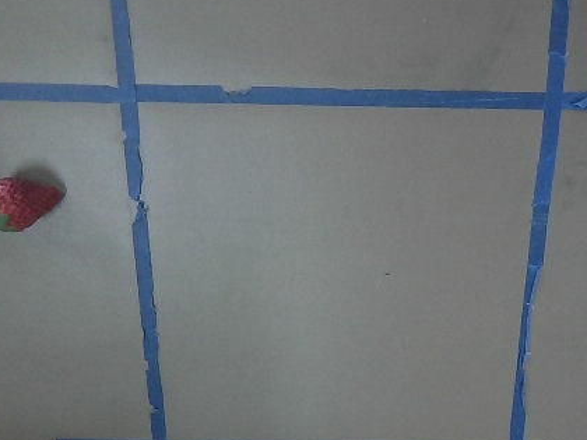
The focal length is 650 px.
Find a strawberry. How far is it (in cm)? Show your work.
Location: (14, 204)
Edge pixels: (14, 231), (28, 181)
Apparent size = √((28 - 14)² + (231 - 181)²) = 52 px
Actual size ≈ 2.9 cm
Distance = focal length · actual size / apparent size = 650 · 2.9 / 52 = 36.2 cm
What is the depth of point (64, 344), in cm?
41.8
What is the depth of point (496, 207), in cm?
39.3
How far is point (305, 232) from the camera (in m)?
0.40
